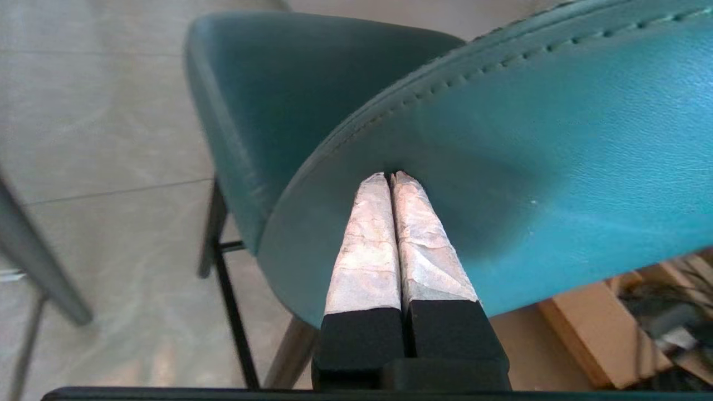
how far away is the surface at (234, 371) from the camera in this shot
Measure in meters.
About 0.725 meters

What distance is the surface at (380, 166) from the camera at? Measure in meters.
About 0.142 meters

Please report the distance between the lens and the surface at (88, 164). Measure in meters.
About 0.933 meters

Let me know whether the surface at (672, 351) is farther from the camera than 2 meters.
No

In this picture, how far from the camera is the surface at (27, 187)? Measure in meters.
About 0.843 meters

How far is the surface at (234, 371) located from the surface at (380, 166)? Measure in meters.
About 0.729 meters

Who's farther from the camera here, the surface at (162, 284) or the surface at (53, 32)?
The surface at (53, 32)

